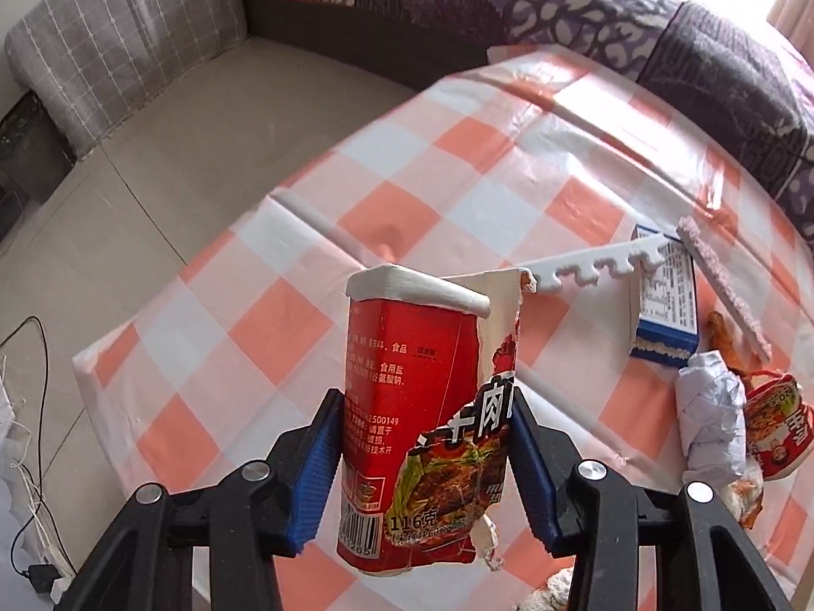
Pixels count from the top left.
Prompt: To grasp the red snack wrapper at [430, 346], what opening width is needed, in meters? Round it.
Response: roughly 0.05 meters

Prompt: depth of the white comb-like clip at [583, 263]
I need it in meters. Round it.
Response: The depth is 0.24 meters.

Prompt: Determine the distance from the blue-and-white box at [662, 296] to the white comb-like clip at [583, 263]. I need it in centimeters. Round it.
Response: It's about 7 centimeters.

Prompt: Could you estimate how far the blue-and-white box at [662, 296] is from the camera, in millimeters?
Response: It's 235 millimeters away.

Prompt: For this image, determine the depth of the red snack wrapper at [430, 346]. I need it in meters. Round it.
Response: Depth: 0.10 meters.

